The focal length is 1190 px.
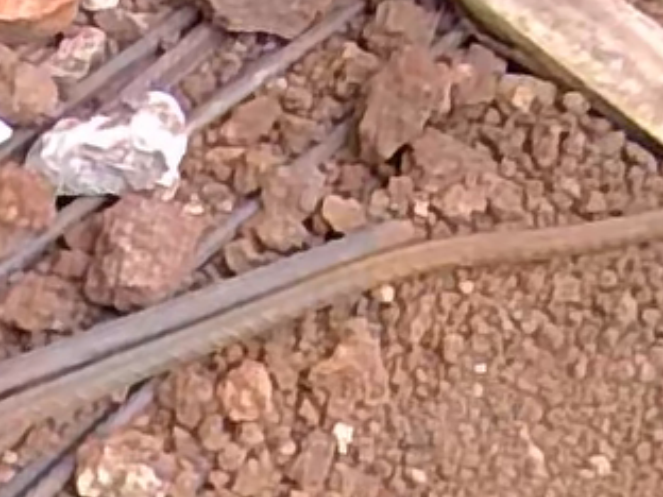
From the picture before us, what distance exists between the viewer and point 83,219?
576 mm

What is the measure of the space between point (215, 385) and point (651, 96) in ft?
0.870

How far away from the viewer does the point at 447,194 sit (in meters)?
0.596

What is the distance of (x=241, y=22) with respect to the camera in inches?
24.92

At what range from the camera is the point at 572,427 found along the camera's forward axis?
57.3 cm

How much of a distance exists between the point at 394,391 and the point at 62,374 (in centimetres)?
15.1

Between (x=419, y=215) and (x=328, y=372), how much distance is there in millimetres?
91

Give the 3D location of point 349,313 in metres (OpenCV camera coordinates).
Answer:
(0.007, 0.030, 0.564)

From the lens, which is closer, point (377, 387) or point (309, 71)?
point (377, 387)

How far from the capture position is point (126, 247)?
0.545 m

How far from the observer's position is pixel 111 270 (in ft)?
1.794

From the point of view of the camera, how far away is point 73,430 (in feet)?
1.798

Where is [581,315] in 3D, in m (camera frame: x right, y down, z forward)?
(0.113, 0.030, 0.587)

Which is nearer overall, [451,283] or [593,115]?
[451,283]

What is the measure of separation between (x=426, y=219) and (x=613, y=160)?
101 mm

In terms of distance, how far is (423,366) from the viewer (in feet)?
1.850

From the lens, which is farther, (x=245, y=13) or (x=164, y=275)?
(x=245, y=13)

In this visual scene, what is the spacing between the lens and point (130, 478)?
51.9cm

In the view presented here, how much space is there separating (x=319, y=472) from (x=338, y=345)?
0.187ft

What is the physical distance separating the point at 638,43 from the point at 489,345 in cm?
18.1

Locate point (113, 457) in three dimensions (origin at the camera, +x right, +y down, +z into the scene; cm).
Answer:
(-9.5, 9.2, 52.1)
